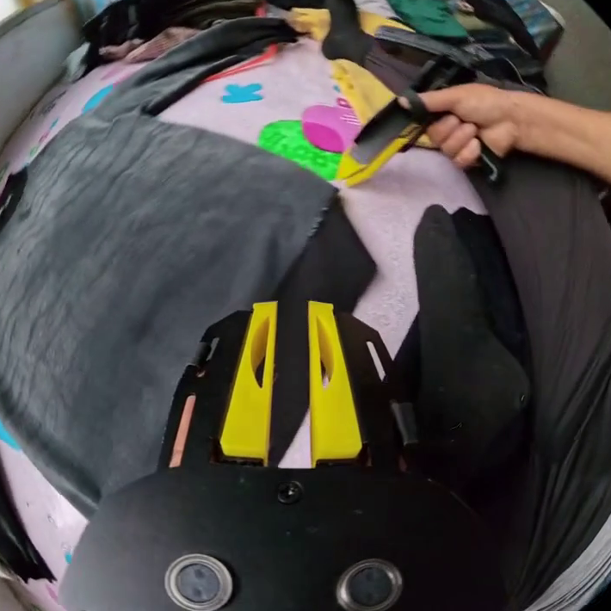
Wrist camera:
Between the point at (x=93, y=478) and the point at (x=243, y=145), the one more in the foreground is the point at (x=93, y=478).
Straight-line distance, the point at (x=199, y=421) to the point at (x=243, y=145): 34.9 centimetres.
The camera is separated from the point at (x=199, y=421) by 6.4 centimetres.
